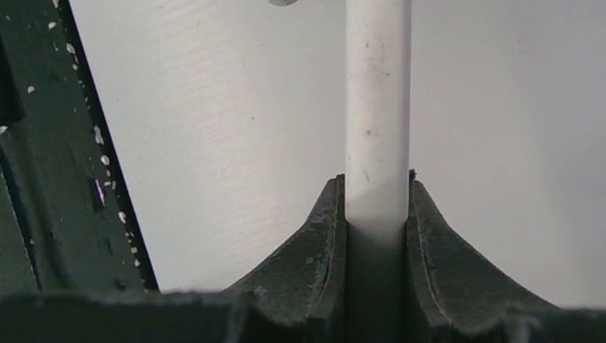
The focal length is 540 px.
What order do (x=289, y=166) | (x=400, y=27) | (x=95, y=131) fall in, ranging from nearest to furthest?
(x=400, y=27)
(x=289, y=166)
(x=95, y=131)

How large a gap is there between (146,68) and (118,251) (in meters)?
0.10

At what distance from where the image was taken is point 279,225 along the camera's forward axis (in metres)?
0.30

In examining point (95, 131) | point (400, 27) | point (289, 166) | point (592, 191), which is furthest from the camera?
point (95, 131)

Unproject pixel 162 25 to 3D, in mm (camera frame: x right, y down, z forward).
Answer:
(-77, -82, 311)

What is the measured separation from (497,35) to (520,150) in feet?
0.20

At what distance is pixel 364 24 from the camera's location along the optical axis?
9.9 cm

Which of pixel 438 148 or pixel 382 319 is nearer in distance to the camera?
pixel 382 319

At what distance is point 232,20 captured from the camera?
30.0 centimetres

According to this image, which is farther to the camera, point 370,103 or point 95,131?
point 95,131

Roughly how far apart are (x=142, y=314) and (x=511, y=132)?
26.0cm

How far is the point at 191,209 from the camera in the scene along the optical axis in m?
0.31

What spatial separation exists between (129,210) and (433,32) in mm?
195

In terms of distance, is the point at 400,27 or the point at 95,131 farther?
the point at 95,131

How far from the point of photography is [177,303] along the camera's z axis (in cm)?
3.7

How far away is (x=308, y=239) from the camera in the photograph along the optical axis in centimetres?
10.2

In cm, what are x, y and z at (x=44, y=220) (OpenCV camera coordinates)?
(-14.5, 2.7, 33.4)

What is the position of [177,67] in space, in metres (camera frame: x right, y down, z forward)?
(-0.068, -0.058, 0.310)

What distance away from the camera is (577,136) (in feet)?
0.85

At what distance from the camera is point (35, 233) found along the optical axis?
0.34 m

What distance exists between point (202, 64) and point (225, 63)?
13 millimetres

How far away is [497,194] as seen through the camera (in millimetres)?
271

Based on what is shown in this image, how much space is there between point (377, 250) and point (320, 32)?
0.665ft
